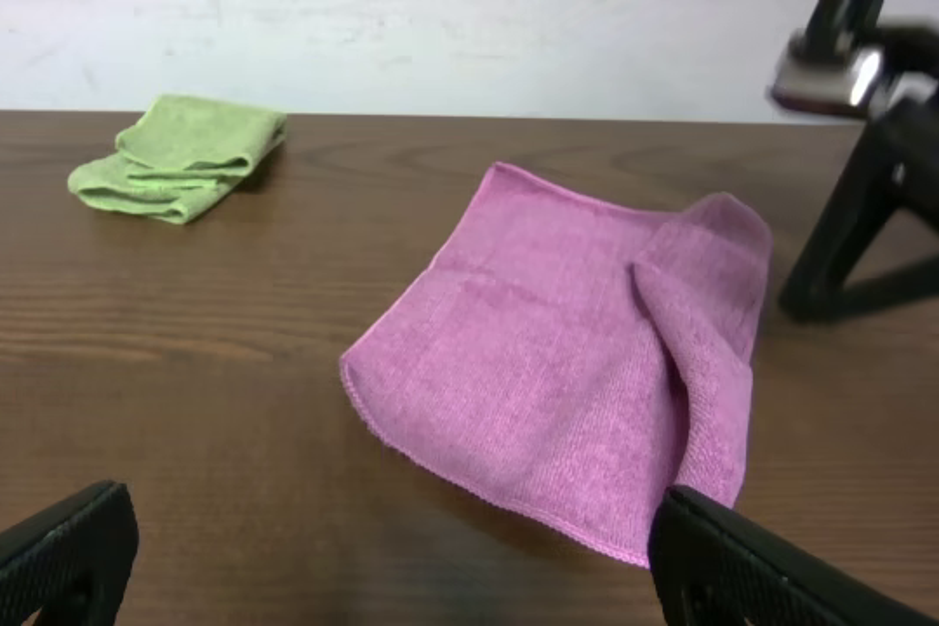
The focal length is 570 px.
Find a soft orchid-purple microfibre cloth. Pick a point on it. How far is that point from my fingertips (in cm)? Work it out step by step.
Where the fingertips would meet: pixel (383, 513), depth ≈ 9.5 cm
Soft orchid-purple microfibre cloth: pixel (548, 372), depth ≈ 32.4 cm
Forward = object depth - fingertip depth = 32.4 - 9.5 = 22.9 cm
Right of the fingertips ≈ 9.3 cm
Down from the fingertips ≈ 0.0 cm
Straight-line distance = sqrt(forward^2 + right^2 + down^2) = sqrt(22.9^2 + 9.3^2 + 0.0^2) = 24.7 cm
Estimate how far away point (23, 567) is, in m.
0.068
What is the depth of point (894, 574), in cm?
24.5
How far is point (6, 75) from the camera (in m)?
0.573
